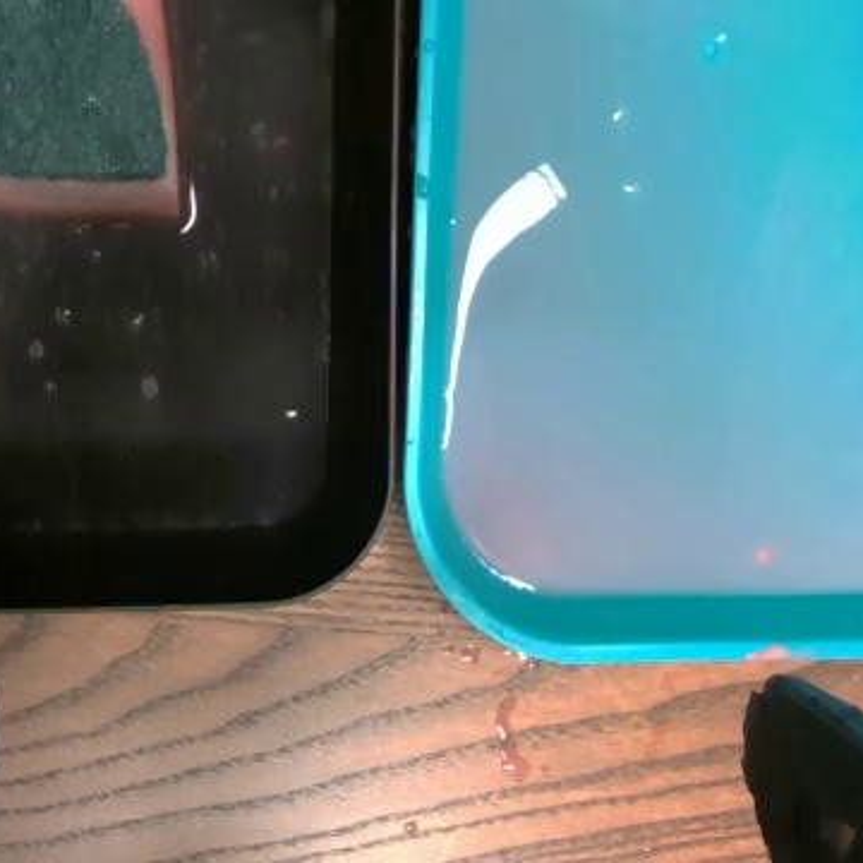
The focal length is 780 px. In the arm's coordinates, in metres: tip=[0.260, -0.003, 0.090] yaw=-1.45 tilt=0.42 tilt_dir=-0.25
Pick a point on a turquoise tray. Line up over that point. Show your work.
Turquoise tray: pixel (653, 626)
Going straight down, the gripper lands at: (308, 556)
Error right in the picture ≈ 0.088 m
Error up in the picture ≈ -0.021 m
Picture right, in the arm's axes = (cos(yaw), sin(yaw)) = (cos(-1.45), sin(-1.45)) = (0.121, -0.993)
Picture up, in the arm's axes = (-sin(yaw), cos(yaw)) = (0.993, 0.121)
Move = error right · picture right + error up · picture up = 0.088 · (0.121, -0.993) + (-0.021) · (0.993, 0.121) = (-0.010, -0.090) m
Target = tip + move = (0.260, -0.003) + (-0.010, -0.090) = (0.250, -0.093) m
Distance to move = √((-0.010)² + (-0.090)²) = 0.091 m
Lined up before the move (within 0.02 m)? 0.091 ≥ 0.02, so no
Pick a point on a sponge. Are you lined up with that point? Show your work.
Sponge: pixel (37, 135)
Going straight down, the gripper lands at: (308, 556)
Error right in the picture ≈ -0.054 m
Error up in the picture ≈ 0.086 m
Picture right, in the arm's axes = (cos(yaw), sin(yaw)) = (cos(-1.45), sin(-1.45)) = (0.121, -0.993)
Picture up, in the arm's axes = (-sin(yaw), cos(yaw)) = (0.993, 0.121)
Move = error right · picture right + error up · picture up = -0.054 · (0.121, -0.993) + 0.086 · (0.993, 0.121) = (0.079, 0.064) m
Target = tip + move = (0.260, -0.003) + (0.079, 0.064) = (0.339, 0.061) m
Distance to move = √(0.079² + 0.064²) = 0.102 m
Lined up (within 0.02 m)? 0.102 ≥ 0.02, so no
